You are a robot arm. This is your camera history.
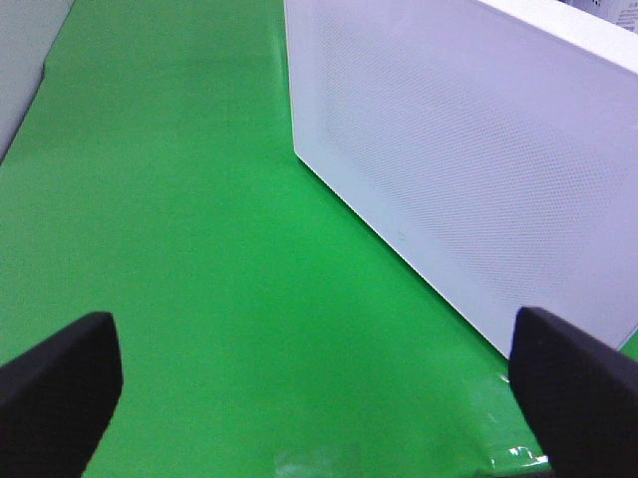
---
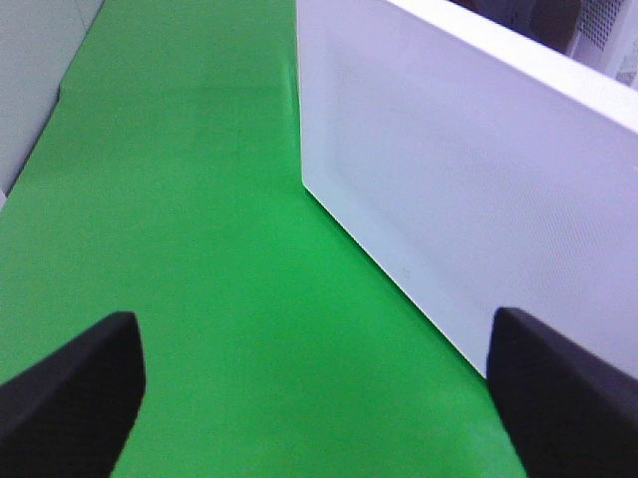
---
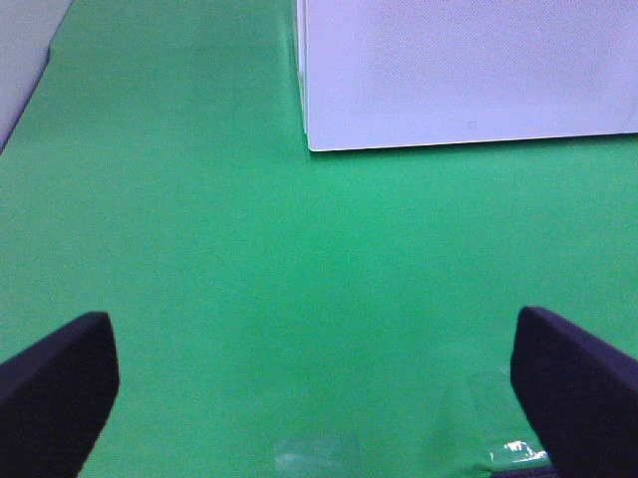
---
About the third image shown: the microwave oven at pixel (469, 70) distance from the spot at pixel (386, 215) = 16.1 cm
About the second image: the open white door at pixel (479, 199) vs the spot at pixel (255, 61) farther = the spot at pixel (255, 61)
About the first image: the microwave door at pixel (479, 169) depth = 29.8 cm
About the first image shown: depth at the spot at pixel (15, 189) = 53.5 cm
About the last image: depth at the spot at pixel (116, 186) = 52.4 cm
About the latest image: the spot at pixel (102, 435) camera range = 36.1 cm
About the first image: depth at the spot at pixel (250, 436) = 35.4 cm
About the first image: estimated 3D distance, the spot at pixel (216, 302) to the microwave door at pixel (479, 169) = 25.0 cm
